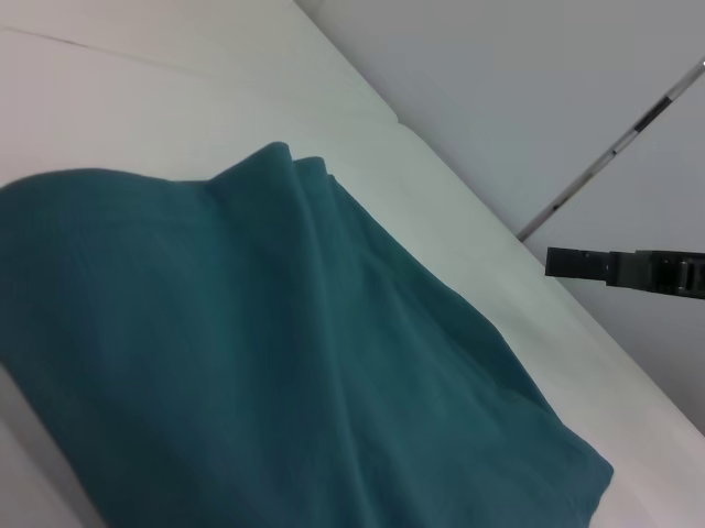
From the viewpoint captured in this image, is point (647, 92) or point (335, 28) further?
point (335, 28)

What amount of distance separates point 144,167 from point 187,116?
8.8cm

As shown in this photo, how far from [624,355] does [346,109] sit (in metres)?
0.37

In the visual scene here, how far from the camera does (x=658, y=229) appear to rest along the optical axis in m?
0.68

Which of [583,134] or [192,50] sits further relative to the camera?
[583,134]

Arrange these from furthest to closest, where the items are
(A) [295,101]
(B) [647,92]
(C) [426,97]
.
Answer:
(C) [426,97]
(B) [647,92]
(A) [295,101]

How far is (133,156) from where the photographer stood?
338mm

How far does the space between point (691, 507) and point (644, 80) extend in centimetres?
40.7

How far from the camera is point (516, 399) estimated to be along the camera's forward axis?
396 millimetres

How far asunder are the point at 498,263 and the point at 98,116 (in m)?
0.39

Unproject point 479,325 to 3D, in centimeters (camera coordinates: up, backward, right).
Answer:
(-3.5, -41.5, 8.3)

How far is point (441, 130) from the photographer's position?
30.62 inches

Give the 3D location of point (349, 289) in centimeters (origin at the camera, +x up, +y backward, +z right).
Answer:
(-1.2, -36.9, 0.2)

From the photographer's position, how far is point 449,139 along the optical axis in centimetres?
77.4

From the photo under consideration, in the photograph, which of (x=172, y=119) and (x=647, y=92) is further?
(x=647, y=92)

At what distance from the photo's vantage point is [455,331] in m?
0.41

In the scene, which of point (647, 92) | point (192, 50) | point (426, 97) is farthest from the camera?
point (426, 97)

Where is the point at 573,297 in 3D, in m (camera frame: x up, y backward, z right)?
(-0.031, -0.728, 0.246)

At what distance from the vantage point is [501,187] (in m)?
0.75

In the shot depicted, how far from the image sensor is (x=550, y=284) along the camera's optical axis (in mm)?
686

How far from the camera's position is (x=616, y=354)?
658 millimetres

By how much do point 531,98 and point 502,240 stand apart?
0.537ft
